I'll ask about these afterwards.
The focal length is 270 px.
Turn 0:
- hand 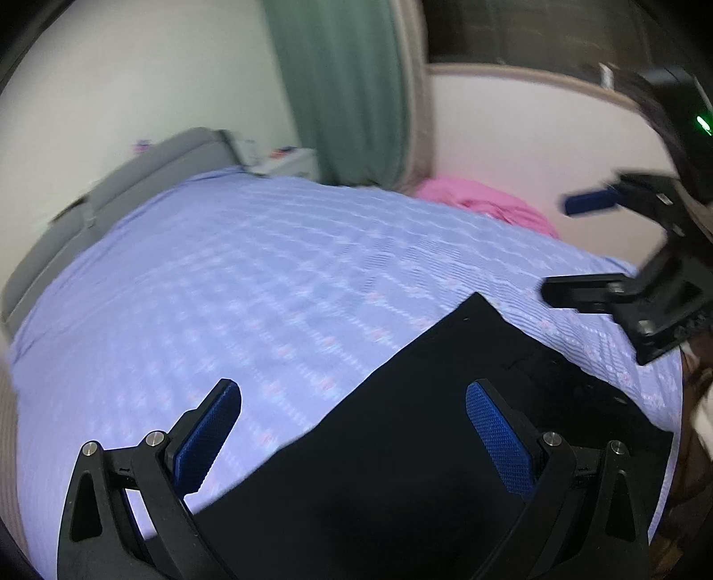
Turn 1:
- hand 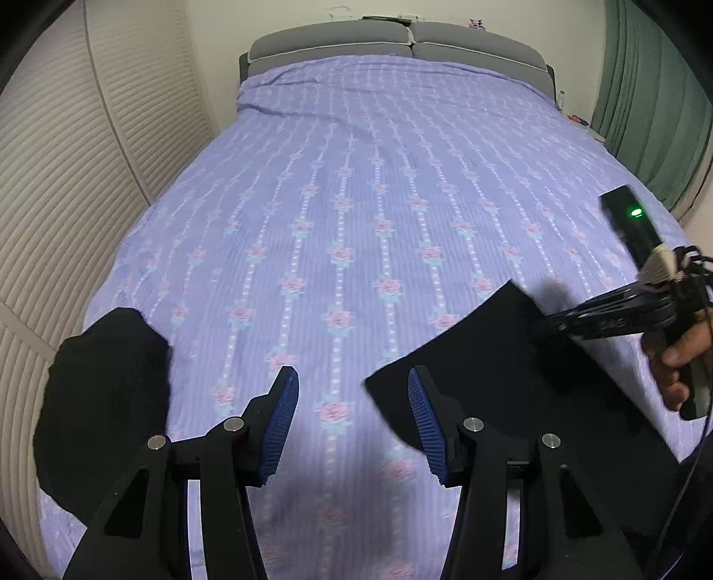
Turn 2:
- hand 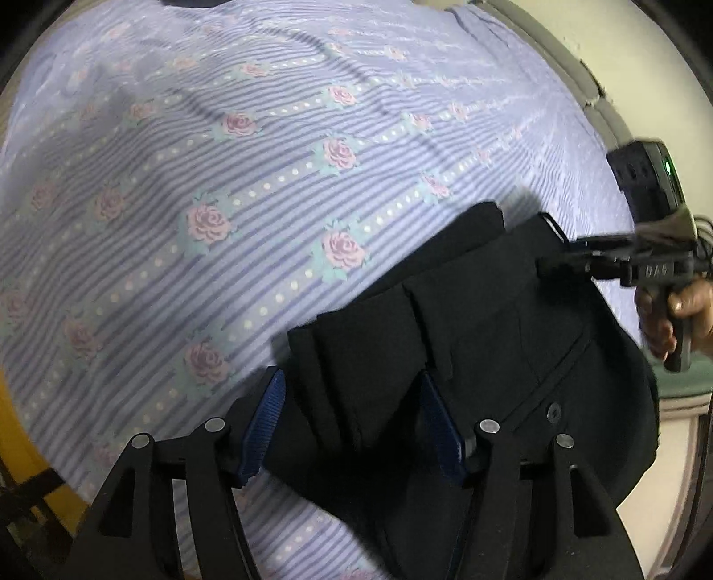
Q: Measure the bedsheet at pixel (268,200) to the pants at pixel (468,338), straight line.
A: Looks like 12.6 centimeters.
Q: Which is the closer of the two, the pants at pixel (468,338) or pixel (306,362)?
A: Pixel (306,362) is in front.
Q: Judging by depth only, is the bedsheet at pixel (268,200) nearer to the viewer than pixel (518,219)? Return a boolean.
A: True
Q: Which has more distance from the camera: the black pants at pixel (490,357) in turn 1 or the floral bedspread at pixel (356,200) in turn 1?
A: It would be the floral bedspread.
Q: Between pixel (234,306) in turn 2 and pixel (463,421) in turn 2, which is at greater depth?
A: That's pixel (234,306) in turn 2.
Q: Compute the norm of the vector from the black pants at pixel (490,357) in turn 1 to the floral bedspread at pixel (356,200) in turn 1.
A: Just about 26.9 centimeters.
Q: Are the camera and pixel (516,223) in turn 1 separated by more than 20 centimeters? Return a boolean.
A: True
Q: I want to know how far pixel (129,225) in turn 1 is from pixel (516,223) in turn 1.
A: Roughly 144.4 centimeters.
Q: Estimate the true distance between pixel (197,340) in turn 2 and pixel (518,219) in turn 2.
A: roughly 23.2 centimeters
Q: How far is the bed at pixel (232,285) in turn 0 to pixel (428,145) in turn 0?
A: I'd say 121.0 centimeters.
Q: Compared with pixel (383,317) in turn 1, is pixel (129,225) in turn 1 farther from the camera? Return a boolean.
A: True
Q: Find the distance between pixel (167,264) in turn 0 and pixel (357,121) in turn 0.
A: The distance is about 123.7 centimeters.
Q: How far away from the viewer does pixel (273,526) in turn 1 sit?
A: Looks like 15.3 centimeters.
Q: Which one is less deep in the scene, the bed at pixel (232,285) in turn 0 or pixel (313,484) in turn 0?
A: Closer: pixel (313,484) in turn 0
